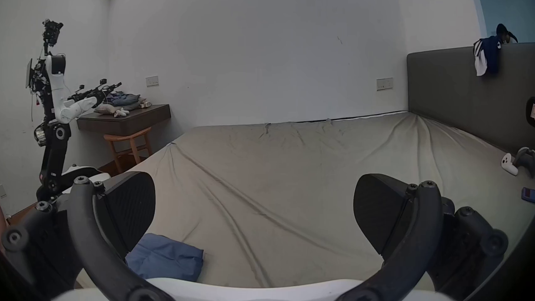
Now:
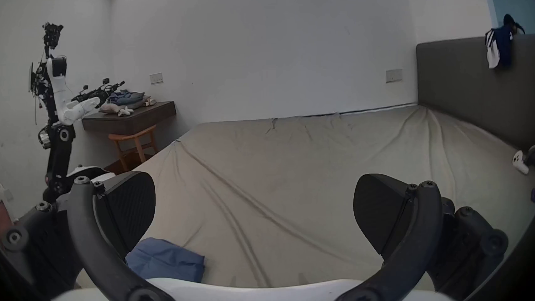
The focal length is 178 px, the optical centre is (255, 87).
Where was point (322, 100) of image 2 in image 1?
[314, 107]
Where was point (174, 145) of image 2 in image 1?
[169, 147]
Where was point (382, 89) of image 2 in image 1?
[373, 96]
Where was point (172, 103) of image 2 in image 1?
[167, 106]
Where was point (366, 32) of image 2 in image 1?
[358, 42]
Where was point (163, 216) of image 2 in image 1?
[161, 214]
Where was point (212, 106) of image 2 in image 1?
[207, 110]
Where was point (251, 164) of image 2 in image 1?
[245, 165]
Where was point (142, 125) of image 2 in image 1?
[138, 126]
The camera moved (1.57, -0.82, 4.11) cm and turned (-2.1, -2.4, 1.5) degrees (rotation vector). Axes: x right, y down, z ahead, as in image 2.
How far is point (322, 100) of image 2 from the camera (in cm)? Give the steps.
Match in image 1: (314, 107)
Lens distortion: small
Corrected for the turn = (314, 107) rotated by (2.1, 2.4, -1.5) degrees = (323, 99)
Disparity in x = 323 - 322 = 1 px, too small to triangulate
Depth ≈ 135.0 cm
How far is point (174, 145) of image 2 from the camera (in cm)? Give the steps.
Match in image 1: (169, 147)
Lens distortion: too large to triangulate
Depth ≈ 109.2 cm
